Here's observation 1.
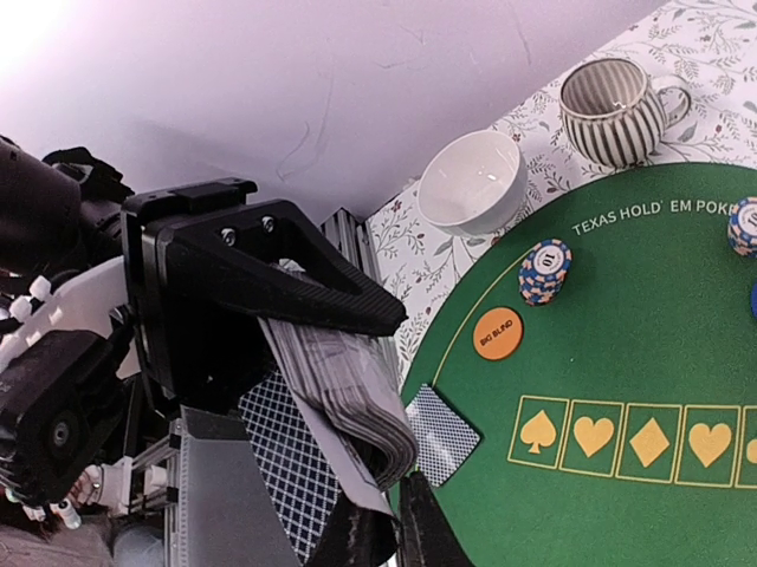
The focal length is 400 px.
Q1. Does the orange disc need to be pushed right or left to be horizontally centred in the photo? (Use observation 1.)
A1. Left.

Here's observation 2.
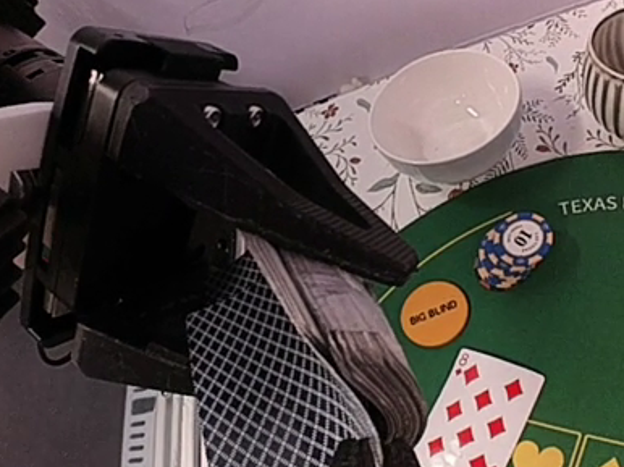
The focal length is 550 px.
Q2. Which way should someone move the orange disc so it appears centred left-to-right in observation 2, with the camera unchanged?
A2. Left.

